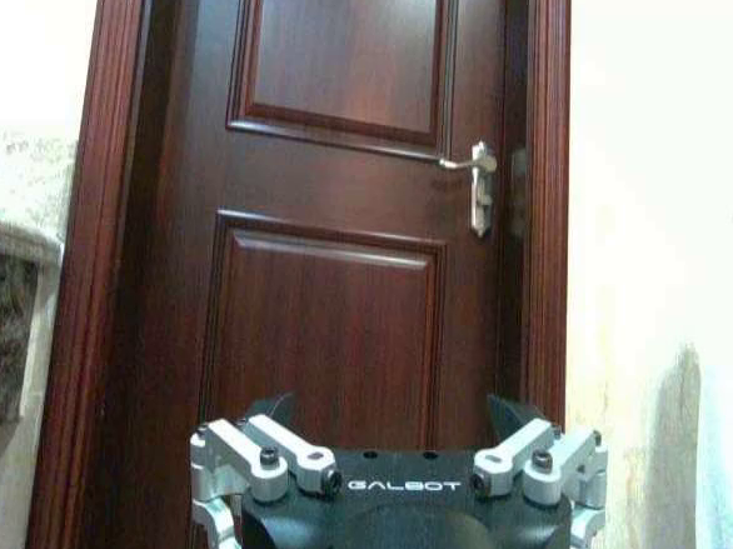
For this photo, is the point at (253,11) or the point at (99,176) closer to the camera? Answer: the point at (99,176)
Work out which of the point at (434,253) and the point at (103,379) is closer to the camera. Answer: the point at (103,379)
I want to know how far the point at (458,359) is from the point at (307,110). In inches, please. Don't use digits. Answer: nineteen inches
